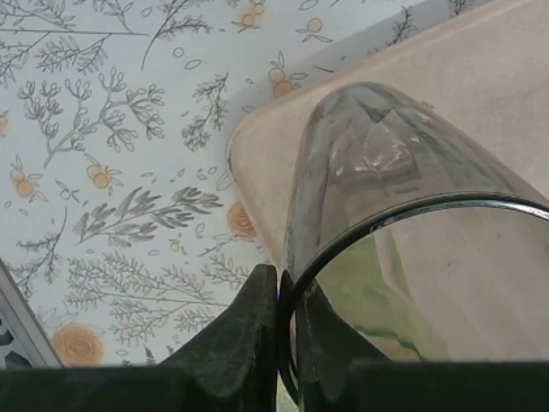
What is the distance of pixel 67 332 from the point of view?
1.292 feet

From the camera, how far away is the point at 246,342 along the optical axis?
89 mm

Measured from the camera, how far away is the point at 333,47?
12.19 inches

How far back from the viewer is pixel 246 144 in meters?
0.330

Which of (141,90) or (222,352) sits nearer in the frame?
(222,352)

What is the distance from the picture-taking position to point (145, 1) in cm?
31.5

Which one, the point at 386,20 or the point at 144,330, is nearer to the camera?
the point at 386,20

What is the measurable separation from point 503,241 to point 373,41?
18.1cm

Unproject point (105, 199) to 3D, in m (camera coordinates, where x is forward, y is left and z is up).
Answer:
(0.357, 0.118, 0.004)

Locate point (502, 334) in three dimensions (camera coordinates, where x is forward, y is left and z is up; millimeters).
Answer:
(155, -70, -39)

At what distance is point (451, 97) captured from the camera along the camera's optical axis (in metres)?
0.307

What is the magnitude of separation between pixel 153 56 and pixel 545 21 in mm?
234

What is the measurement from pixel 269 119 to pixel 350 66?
0.059m

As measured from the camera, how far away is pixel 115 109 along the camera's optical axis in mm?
337

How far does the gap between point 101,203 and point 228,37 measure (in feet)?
0.471

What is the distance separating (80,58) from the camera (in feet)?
1.084

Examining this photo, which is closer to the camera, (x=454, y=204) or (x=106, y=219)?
(x=454, y=204)

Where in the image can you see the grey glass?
(443, 226)
